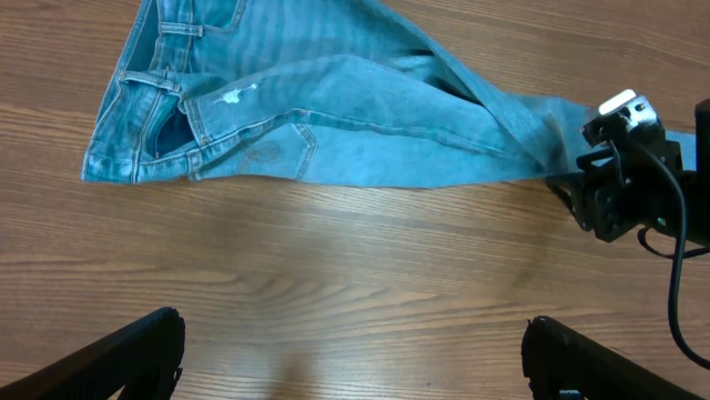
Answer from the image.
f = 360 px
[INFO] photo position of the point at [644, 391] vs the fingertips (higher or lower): lower
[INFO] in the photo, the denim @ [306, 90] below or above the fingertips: above
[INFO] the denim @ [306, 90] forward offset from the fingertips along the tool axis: 34.7 centimetres
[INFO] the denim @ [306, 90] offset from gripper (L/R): 5.6 centimetres left
